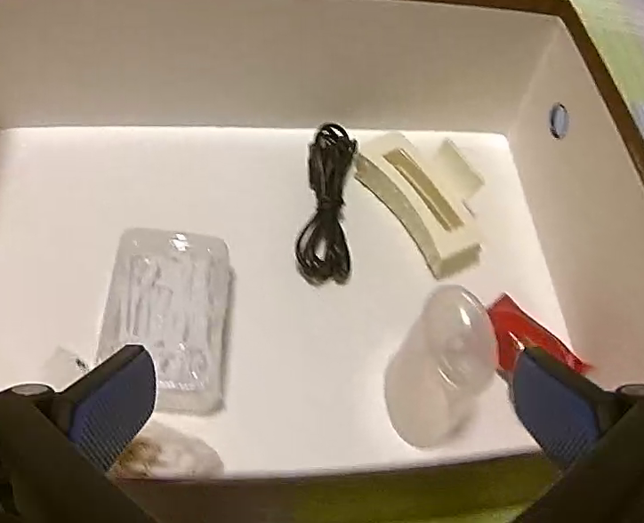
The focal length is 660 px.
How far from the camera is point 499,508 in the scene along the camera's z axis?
291 mm

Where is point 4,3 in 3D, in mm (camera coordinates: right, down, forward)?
(-169, -132, 302)

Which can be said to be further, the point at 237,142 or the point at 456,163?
the point at 237,142

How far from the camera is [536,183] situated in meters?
0.392

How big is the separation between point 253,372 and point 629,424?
0.253 m

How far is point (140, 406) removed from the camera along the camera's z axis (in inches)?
5.23

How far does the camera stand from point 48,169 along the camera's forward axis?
1.220 feet

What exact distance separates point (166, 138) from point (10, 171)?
0.100 metres

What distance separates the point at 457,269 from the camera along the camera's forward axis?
1.215 ft

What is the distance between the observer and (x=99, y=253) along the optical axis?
348 mm

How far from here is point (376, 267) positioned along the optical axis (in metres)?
0.367

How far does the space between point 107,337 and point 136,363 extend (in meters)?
0.172

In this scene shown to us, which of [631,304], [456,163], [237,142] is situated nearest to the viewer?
[631,304]

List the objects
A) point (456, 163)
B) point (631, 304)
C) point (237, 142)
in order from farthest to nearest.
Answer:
point (237, 142), point (456, 163), point (631, 304)

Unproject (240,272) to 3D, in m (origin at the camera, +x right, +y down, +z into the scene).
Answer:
(-0.044, 0.006, 0.355)

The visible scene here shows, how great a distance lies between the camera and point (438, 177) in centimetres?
37.1

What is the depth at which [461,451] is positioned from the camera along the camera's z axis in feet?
1.041

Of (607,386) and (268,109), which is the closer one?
(607,386)

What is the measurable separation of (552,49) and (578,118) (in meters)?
0.052

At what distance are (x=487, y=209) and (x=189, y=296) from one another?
19.2 centimetres

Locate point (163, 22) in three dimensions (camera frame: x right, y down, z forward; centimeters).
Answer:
(-8.5, -12.5, 32.8)

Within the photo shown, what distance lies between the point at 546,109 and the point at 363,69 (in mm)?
113

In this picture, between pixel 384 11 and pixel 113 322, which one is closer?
pixel 113 322
